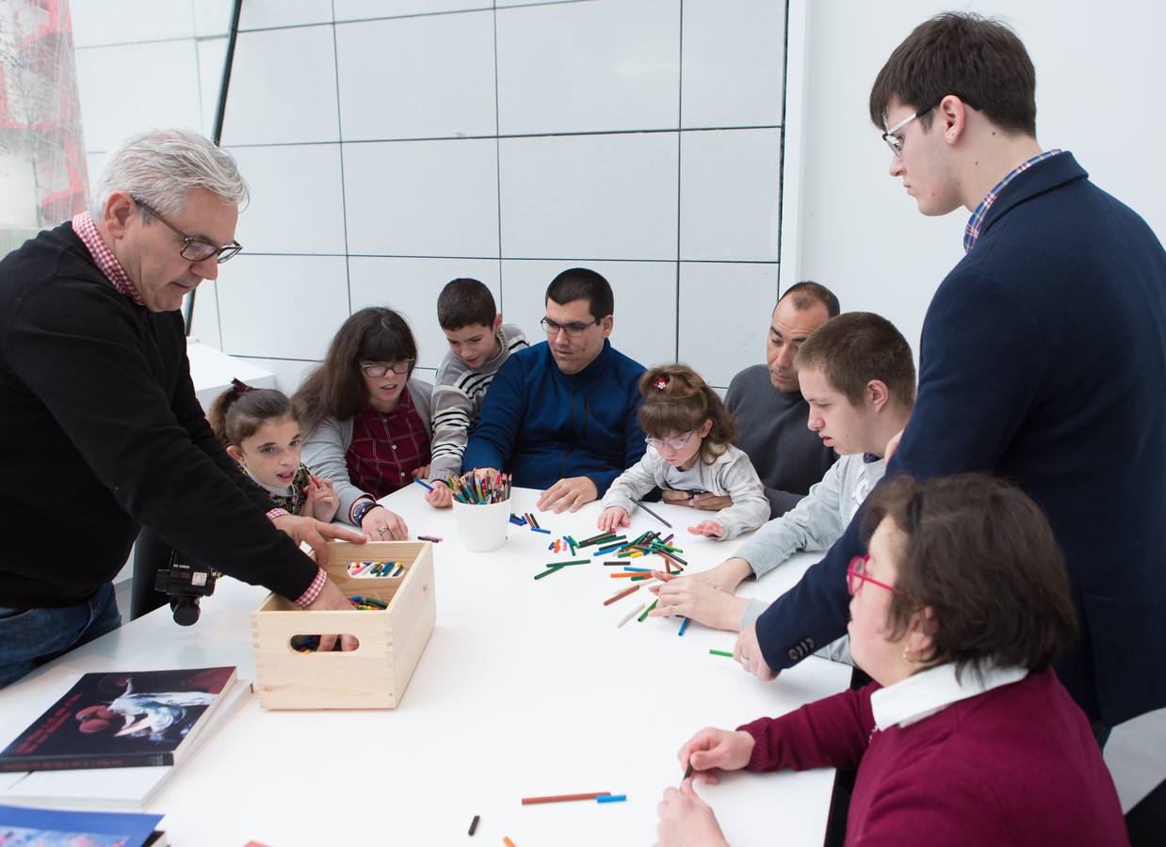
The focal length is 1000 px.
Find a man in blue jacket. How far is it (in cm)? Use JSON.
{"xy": [564, 401], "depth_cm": 230.6}
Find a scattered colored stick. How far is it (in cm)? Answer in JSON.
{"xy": [564, 798], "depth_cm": 110.9}
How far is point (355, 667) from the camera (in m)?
1.241
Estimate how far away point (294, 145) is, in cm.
313.7
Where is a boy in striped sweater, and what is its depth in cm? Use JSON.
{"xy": [465, 373], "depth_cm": 240.8}
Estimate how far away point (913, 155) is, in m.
1.282
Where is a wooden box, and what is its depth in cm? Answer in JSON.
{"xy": [372, 631], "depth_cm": 123.7}
